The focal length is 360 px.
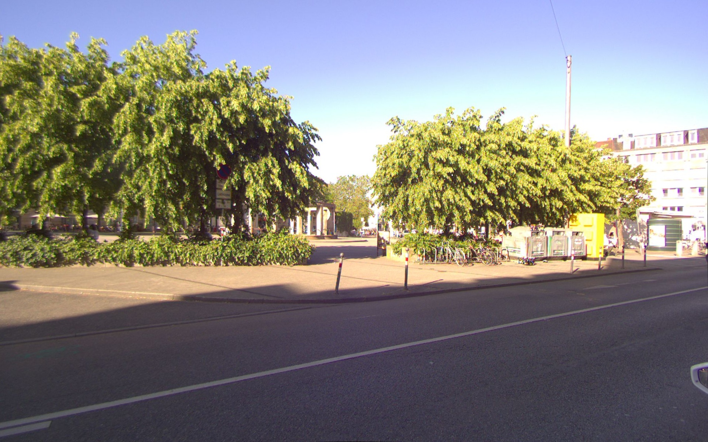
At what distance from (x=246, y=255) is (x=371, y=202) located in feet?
21.9

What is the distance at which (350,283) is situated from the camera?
9934mm

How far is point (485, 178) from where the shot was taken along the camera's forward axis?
17152 millimetres

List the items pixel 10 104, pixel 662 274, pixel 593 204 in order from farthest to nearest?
pixel 593 204
pixel 662 274
pixel 10 104

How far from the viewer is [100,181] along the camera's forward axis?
12.1 m

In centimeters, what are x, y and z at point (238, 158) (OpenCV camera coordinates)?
(-425, -225, 1309)

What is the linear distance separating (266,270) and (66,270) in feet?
18.9

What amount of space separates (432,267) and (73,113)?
42.6ft

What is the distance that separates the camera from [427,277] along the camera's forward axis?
11254 millimetres

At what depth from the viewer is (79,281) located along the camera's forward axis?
9131mm

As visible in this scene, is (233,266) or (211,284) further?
(233,266)

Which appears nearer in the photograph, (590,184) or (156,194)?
(156,194)

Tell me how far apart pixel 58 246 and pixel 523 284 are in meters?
14.9

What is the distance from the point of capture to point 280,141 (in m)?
14.2

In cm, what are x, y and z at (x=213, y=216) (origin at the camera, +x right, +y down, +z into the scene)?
(-564, -29, 1431)

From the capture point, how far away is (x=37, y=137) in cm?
1148

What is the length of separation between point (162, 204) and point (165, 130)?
9.16 ft

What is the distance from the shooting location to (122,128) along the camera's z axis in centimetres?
1166

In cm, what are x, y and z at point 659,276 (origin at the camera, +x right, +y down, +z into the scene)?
(1049, 175, 1258)

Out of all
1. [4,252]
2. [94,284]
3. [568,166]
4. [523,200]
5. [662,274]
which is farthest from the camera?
[568,166]

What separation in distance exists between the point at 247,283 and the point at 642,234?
36.8m

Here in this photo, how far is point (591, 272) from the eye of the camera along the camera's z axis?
13769 mm
